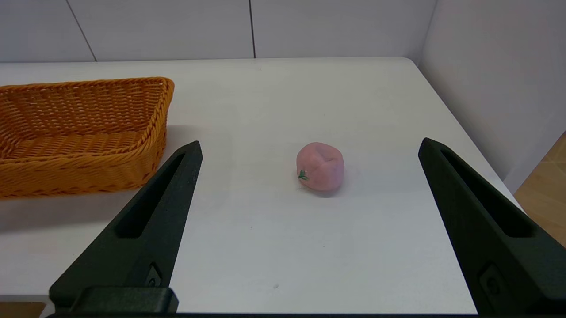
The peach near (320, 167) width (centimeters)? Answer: 6.0
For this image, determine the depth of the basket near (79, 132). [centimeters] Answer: 47.5
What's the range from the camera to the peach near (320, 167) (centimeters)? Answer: 35.3
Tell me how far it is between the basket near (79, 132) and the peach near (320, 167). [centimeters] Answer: 40.7
